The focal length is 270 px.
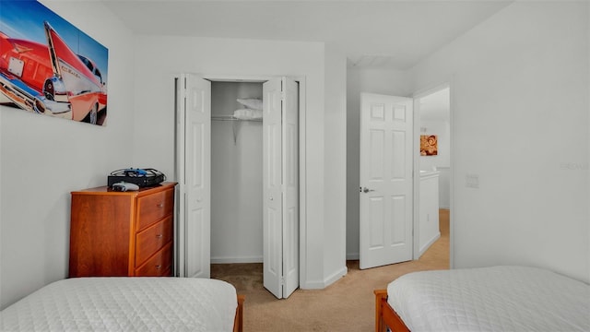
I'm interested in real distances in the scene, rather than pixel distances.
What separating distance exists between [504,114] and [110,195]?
294cm

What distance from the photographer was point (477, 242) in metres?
2.43

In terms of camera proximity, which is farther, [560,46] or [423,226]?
[423,226]

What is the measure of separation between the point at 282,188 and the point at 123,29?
1.98 m

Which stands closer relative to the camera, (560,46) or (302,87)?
(560,46)

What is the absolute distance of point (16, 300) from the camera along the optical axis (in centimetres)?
144

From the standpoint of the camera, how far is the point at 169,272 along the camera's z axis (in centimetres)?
242

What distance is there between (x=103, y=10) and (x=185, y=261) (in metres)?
2.17

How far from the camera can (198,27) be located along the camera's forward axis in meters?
2.46

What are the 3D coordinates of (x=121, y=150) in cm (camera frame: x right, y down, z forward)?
(-153, -13, 240)

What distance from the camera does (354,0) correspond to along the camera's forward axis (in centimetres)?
205

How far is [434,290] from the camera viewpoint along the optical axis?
1.45 meters

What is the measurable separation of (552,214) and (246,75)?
2657mm

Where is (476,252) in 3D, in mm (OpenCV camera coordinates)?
(1628, 775, 2447)

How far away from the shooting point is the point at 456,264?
2676 mm

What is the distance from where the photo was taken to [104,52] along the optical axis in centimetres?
213

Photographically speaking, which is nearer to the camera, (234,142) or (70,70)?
(70,70)

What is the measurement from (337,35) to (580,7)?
1657 mm

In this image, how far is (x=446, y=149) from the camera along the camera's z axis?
24.3 feet

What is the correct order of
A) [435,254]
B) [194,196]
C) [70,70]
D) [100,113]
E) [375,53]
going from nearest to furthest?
1. [70,70]
2. [100,113]
3. [194,196]
4. [375,53]
5. [435,254]

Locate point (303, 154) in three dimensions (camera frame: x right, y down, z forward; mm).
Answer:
(87, -114, 2697)

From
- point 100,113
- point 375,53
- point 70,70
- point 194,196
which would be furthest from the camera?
point 375,53

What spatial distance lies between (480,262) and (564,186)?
970mm
